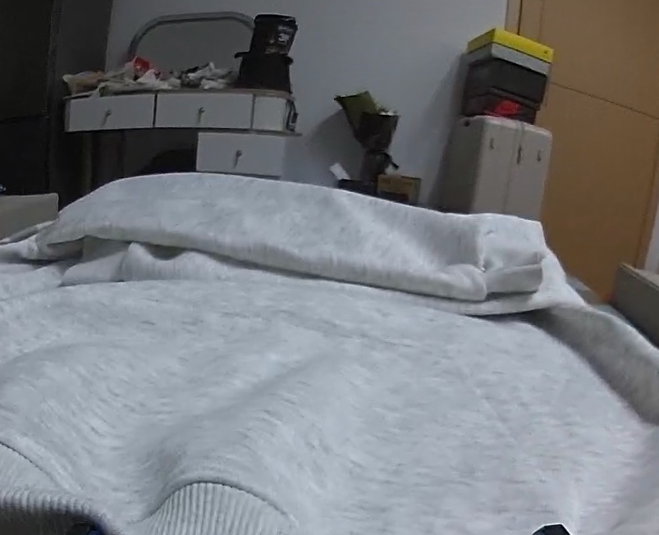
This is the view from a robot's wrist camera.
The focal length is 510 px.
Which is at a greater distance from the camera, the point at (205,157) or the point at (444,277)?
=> The point at (205,157)
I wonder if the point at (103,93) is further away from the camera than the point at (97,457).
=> Yes
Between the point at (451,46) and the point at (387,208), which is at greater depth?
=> The point at (451,46)
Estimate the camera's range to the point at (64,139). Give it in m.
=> 1.98 m
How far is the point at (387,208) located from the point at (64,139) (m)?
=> 1.98 m
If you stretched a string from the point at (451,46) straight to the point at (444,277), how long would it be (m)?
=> 2.13 m
